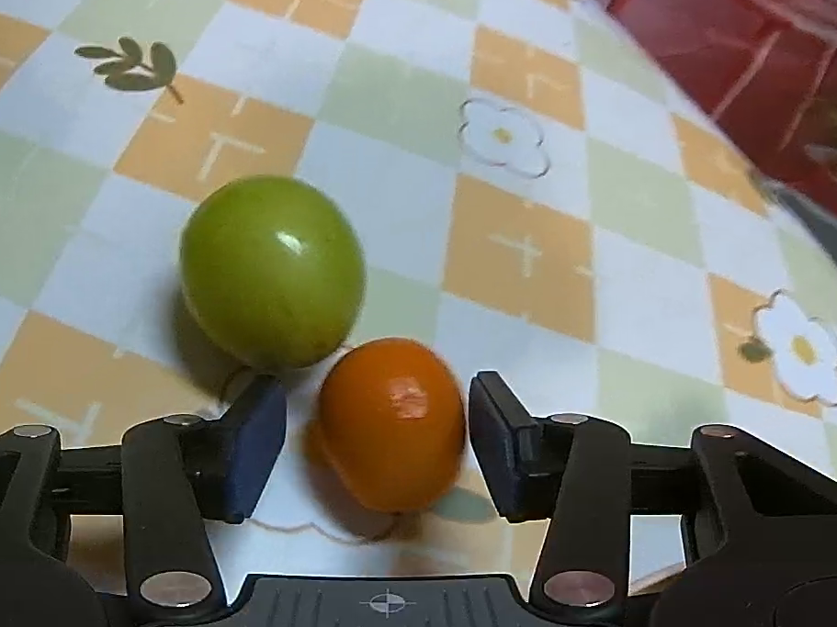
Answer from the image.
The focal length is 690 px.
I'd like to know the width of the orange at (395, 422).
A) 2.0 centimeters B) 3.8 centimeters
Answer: B)
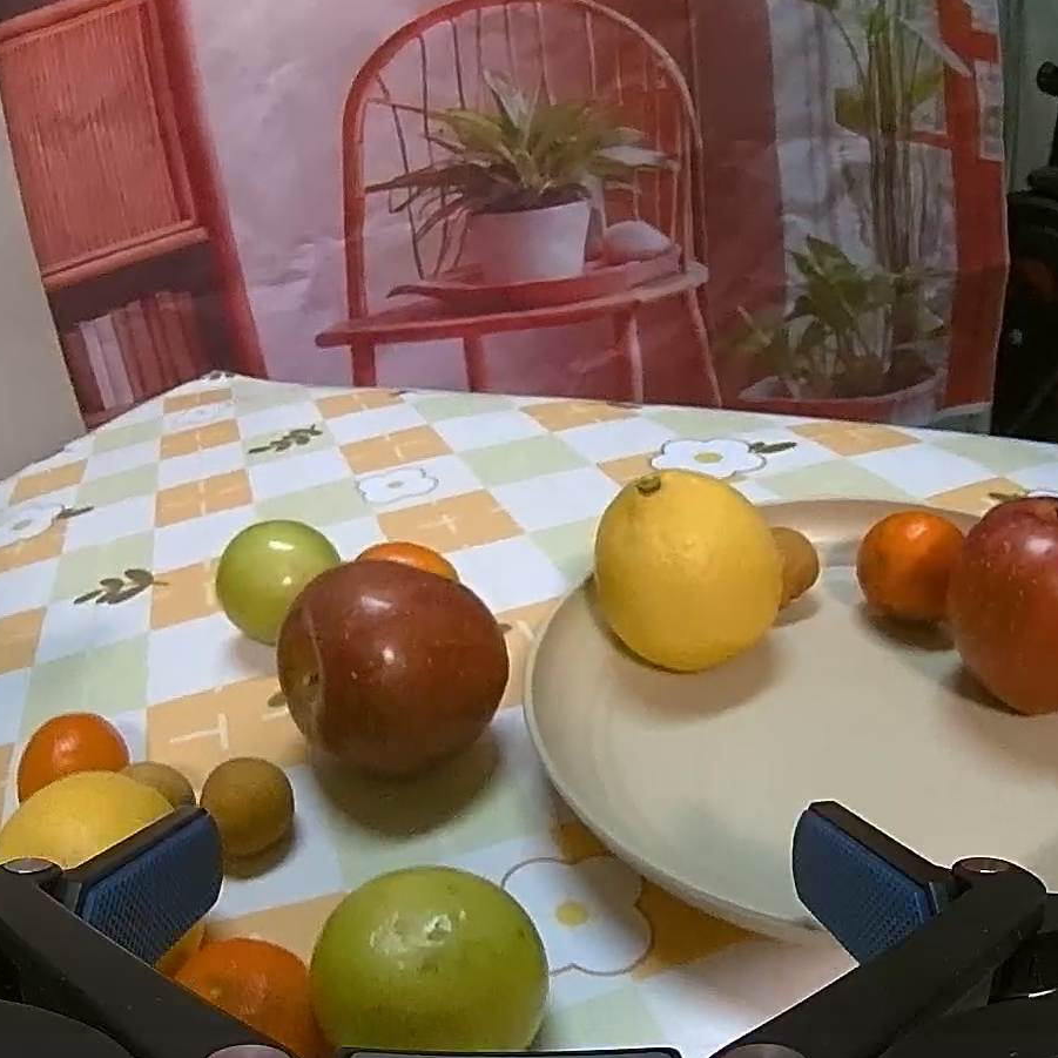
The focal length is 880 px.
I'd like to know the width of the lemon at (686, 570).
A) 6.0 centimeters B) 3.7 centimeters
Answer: A)
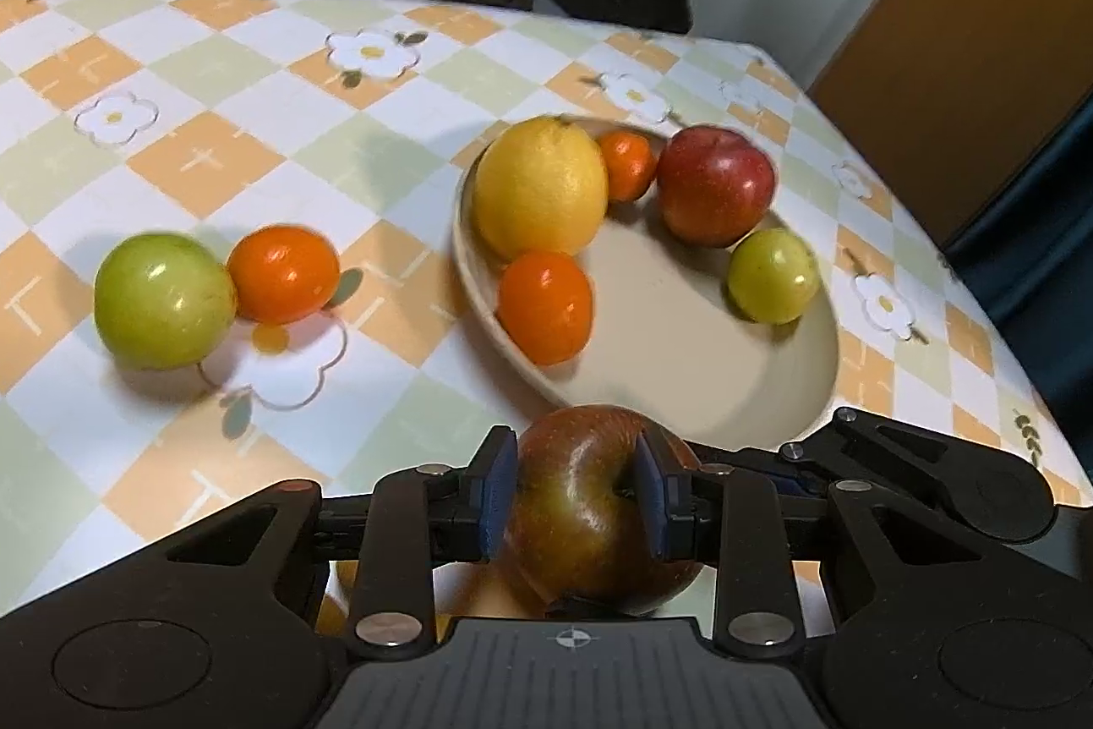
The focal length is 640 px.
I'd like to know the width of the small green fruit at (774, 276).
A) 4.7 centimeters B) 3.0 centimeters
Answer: A)
